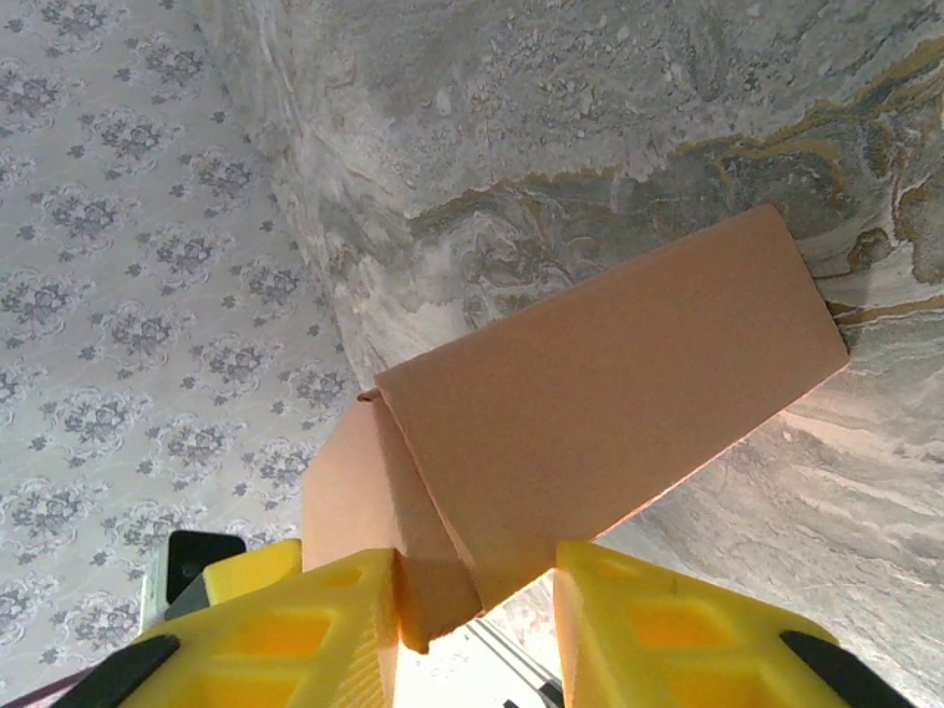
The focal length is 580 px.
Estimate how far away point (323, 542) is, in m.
0.12
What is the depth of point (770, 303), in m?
0.12
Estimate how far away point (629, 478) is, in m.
0.10
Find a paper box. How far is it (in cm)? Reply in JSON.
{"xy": [519, 438], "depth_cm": 9.3}
